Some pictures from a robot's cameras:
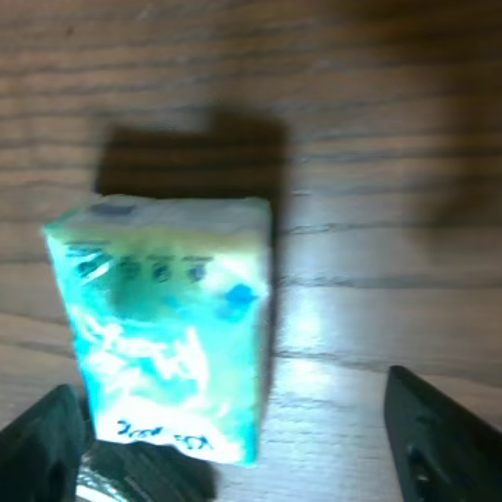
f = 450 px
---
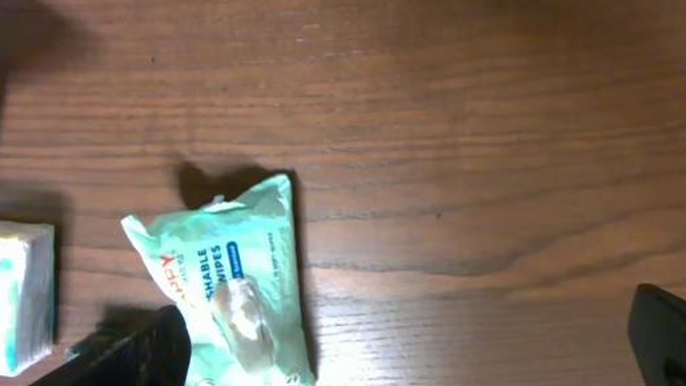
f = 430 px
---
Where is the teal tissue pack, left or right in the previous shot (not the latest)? left
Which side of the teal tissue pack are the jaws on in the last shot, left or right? right
